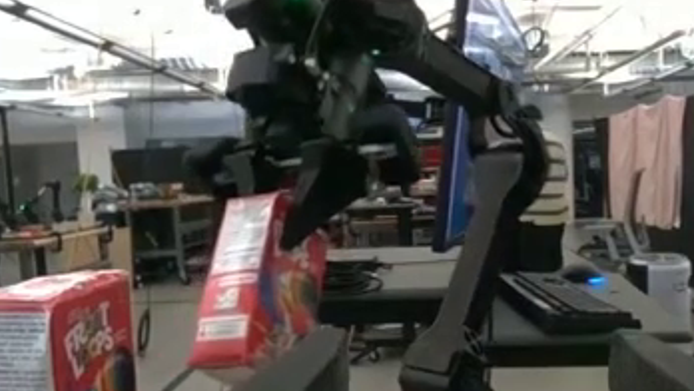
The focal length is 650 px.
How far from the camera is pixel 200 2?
5.413 m

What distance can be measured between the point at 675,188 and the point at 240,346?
16.329ft

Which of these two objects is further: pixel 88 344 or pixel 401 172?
pixel 401 172

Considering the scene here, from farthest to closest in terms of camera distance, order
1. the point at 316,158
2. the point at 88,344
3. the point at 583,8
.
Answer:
the point at 583,8 → the point at 316,158 → the point at 88,344

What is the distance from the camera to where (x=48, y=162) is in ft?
18.352

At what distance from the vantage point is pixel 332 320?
1.057 metres

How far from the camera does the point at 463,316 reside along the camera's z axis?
646 millimetres

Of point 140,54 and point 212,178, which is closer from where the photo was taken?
point 212,178

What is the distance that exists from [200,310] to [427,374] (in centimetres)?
29.8

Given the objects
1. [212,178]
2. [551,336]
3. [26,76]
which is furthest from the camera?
[26,76]

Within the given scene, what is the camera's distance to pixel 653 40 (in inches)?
194.28

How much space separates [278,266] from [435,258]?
0.989 metres

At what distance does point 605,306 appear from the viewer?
1.068m

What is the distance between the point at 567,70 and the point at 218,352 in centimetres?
530.0

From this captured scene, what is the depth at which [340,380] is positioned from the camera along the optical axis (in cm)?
9.6

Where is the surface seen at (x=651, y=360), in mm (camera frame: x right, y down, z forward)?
(43, 23, 85)

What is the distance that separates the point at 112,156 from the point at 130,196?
0.361 meters

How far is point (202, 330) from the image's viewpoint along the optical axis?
1.295ft

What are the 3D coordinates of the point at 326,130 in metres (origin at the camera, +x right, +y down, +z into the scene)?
(-0.014, -0.047, 0.484)

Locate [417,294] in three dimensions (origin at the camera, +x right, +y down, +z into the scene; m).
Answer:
(0.119, 0.165, 1.060)

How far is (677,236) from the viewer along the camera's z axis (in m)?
4.662

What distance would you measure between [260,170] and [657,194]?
4.980m

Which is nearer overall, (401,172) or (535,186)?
(401,172)
